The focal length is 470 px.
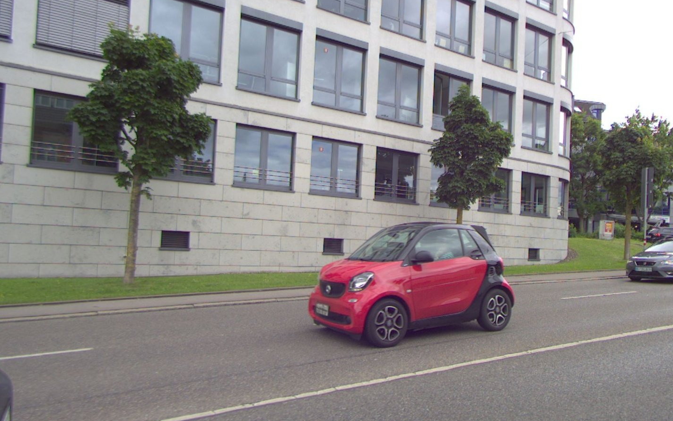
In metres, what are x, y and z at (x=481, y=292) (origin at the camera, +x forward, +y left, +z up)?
(6.41, -2.05, -1.11)

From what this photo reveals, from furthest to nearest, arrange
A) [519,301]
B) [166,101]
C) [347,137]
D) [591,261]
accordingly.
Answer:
1. [591,261]
2. [347,137]
3. [166,101]
4. [519,301]

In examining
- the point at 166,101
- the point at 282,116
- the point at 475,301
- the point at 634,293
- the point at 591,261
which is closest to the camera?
the point at 475,301

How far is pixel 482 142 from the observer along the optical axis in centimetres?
1607

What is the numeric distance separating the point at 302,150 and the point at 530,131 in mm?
12171

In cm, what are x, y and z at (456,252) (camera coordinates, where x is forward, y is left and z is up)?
(628, -166, -56)

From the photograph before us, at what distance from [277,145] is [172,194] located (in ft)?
20.9

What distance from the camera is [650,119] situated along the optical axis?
48536 mm

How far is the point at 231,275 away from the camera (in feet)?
44.6

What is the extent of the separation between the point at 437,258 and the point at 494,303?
115cm

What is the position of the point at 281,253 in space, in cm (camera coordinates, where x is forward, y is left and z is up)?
(1627, 187, -142)

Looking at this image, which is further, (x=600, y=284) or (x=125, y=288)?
(x=600, y=284)

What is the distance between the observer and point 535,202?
26387 millimetres

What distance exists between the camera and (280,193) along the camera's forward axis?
53.4 feet

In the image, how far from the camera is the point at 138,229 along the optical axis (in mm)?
14312

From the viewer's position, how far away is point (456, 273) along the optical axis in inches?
244

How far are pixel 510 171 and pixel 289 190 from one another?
11075mm

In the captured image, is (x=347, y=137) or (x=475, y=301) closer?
(x=475, y=301)

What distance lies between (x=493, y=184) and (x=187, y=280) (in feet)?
36.3

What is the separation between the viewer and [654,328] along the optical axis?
6.22 meters

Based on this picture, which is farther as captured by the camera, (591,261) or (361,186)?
(591,261)

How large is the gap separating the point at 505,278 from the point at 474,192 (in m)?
10.5

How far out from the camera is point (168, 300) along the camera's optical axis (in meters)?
9.54
